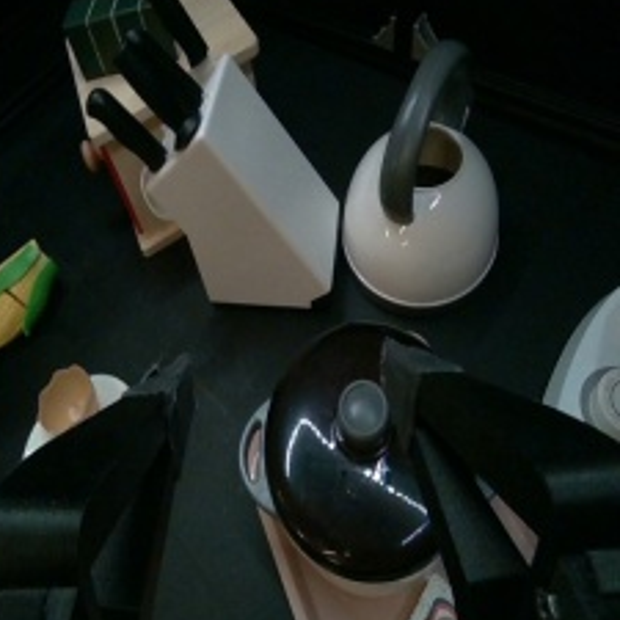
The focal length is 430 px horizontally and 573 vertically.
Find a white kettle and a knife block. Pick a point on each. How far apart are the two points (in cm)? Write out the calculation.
White kettle: pixel (420, 219), depth ≈ 29.7 cm
Knife block: pixel (257, 221), depth ≈ 30.6 cm
Difference across the image ≈ 11.2 cm
Depth difference = 30.6 − 29.7 = 0.9 cm
Distance = √(difference across the image² + depth difference²) = √(11.2² + 0.9²) = 11.2 cm
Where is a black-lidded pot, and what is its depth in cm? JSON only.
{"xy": [321, 456], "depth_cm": 22.8}
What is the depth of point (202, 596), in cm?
27.3
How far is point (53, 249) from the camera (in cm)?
45.5
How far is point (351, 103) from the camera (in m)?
0.457
